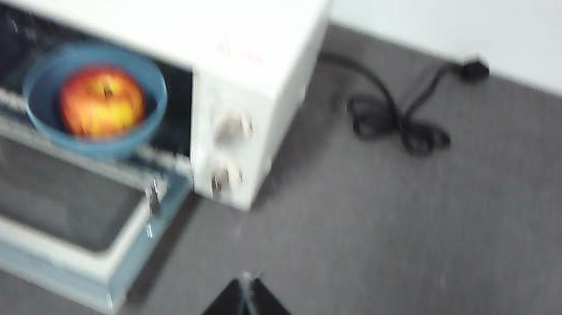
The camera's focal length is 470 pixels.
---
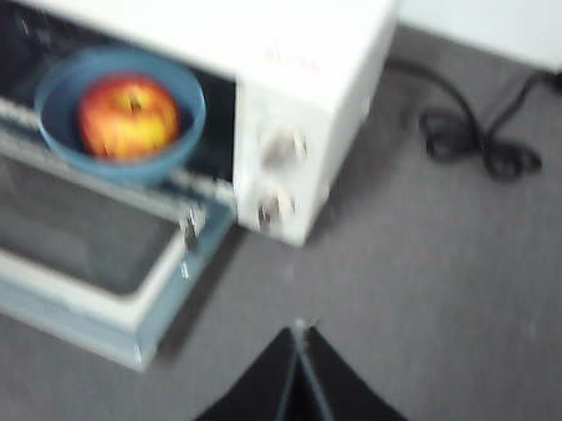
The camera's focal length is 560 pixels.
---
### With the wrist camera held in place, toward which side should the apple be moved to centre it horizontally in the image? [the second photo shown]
Right.

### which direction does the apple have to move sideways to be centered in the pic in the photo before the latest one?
Right.

